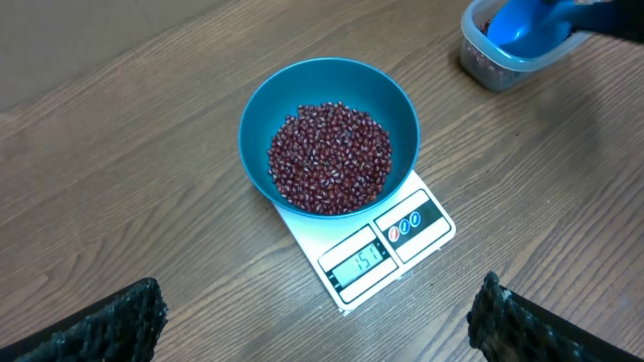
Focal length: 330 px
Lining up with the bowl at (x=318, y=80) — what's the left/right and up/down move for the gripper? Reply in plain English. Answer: Shift 0.2 inches to the left and 0.6 inches up.
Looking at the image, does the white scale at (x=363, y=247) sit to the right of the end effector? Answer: Yep.
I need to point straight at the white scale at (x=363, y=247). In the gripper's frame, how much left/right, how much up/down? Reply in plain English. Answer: The sideways and vertical offset from the gripper's axis to the white scale at (x=363, y=247) is 1.7 inches to the right and 5.6 inches down.
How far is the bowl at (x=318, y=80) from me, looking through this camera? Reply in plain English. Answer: About 13.8 inches.
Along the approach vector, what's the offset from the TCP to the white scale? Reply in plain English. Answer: The white scale is 8.2 inches ahead.
